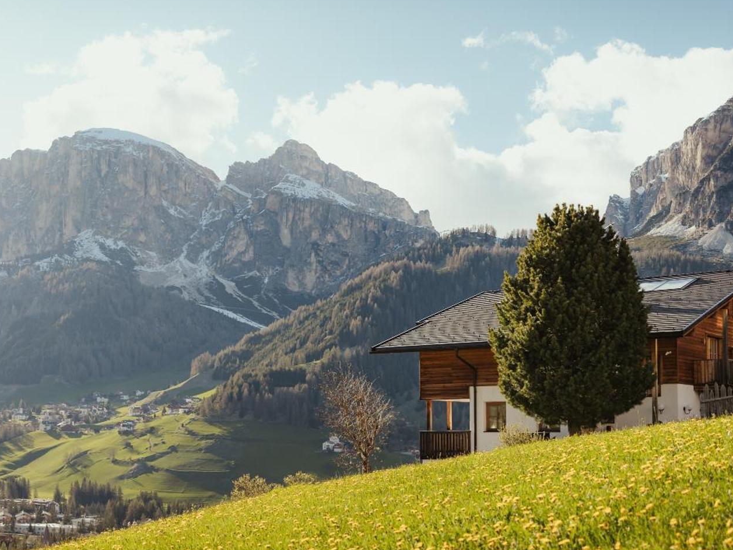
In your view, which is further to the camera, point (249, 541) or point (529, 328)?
point (529, 328)

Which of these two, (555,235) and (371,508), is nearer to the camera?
(371,508)

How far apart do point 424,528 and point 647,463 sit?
15.6 feet

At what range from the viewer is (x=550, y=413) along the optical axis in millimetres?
34320

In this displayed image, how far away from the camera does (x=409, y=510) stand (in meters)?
16.0

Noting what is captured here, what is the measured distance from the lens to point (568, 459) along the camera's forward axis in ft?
62.5

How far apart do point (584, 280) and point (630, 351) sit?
142 inches

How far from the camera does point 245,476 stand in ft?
244

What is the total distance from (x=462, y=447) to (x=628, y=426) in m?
8.55

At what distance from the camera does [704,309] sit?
40193 millimetres

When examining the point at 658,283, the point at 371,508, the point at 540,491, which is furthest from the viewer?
the point at 658,283

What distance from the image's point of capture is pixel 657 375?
3865cm

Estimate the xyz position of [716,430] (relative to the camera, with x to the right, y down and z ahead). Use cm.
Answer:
(855, 380, 2003)

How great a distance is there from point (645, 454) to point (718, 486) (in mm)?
5272

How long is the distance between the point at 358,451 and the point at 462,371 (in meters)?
9.81

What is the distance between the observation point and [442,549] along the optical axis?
11.7 metres

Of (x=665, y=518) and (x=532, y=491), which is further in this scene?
(x=532, y=491)

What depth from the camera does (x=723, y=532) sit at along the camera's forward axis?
393 inches

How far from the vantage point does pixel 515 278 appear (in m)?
36.9

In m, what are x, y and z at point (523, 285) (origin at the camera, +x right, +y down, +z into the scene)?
(7.02, 0.49, 36.38)

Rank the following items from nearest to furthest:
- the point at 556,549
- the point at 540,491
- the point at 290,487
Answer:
the point at 556,549, the point at 540,491, the point at 290,487

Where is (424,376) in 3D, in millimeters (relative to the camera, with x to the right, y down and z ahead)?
(3294, 5846, 46399)

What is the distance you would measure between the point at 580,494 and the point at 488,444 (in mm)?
29416
